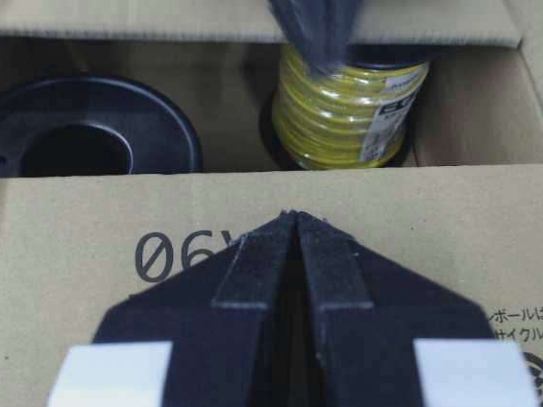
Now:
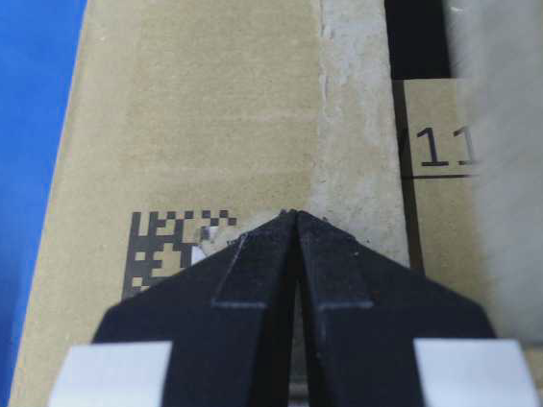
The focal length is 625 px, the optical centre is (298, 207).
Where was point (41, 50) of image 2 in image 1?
out of view
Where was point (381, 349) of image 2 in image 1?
on the gripper
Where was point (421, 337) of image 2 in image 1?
on the gripper
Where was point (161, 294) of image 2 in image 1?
on the gripper
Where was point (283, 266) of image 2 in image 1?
on the gripper
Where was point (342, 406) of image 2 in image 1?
on the gripper
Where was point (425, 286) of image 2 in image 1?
on the gripper
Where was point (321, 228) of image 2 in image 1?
on the gripper
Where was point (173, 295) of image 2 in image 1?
on the gripper
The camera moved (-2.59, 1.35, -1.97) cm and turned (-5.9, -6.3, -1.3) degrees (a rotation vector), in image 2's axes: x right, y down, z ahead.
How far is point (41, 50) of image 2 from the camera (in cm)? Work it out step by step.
Same point in image 1: out of view, so can't triangulate
Estimated depth ≈ 37.4 cm
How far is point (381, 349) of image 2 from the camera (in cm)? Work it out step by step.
Same point in image 1: it moves with the camera, so can't triangulate
Estimated depth ≈ 8.4 cm
